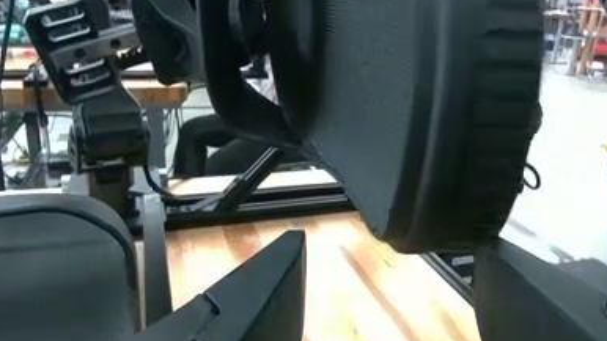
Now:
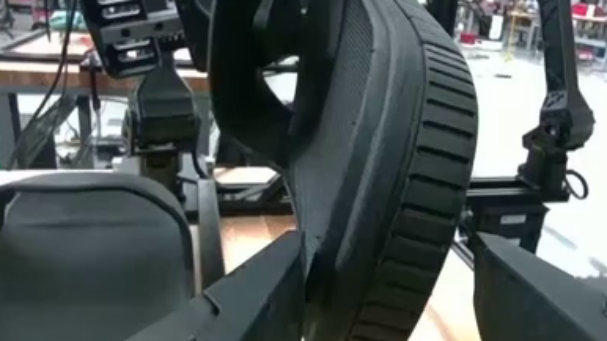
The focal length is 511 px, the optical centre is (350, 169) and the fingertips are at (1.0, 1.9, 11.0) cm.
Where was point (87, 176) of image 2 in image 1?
[21, 199]
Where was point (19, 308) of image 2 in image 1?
out of view
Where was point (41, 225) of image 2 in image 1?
out of view
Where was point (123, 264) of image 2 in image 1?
[63, 288]
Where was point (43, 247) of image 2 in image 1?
out of view
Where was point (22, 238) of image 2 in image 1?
out of view
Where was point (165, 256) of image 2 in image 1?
[111, 276]
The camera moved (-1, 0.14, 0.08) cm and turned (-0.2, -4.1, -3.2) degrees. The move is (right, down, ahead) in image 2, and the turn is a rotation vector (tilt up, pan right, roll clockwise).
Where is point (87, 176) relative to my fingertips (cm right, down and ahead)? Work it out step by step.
Match in image 1: (21, 199)
Lens distortion: small, but there's too little parallax to triangulate reliably
Depth by eye ≈ 24.8 cm
Right of the camera = (x − centre x) × depth / focal length = (87 − 350) × 24.8 / 511 = -12.8 cm
Down from the camera = (y − centre y) × depth / focal length = (176 − 169) × 24.8 / 511 = 0.3 cm
Offset = (right, down, depth) − fingertips = (-12.8, 0.3, 24.8) − (1.0, 1.9, 11.0) = (-13.8, -1.6, 13.8) cm
Is that point where the fingertips would close? no
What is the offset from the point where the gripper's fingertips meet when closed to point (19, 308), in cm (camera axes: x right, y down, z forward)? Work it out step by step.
Match in image 1: out of view, so can't triangulate
Depth by eye ≈ 21.8 cm
Right of the camera ≈ -14.3 cm
Down from the camera ≈ 6.0 cm
Offset = (right, down, depth) − fingertips = (-14.3, 6.0, 21.8) − (1.0, 1.9, 11.0) = (-15.3, 4.1, 10.8) cm
Is that point where the fingertips would close? no
